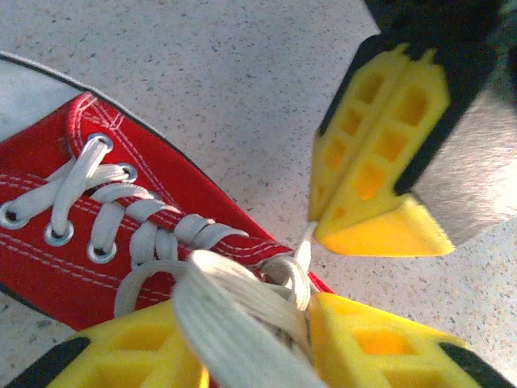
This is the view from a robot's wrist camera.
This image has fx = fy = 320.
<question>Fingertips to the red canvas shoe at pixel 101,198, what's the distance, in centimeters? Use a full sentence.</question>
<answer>Measured at the fingertips, my distance to the red canvas shoe is 7.0 cm.</answer>
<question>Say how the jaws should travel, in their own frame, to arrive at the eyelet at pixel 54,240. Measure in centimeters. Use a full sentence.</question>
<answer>For the tool tip to get to the eyelet at pixel 54,240, move it 7.1 cm left, 1.0 cm up and 1.8 cm forward.</answer>
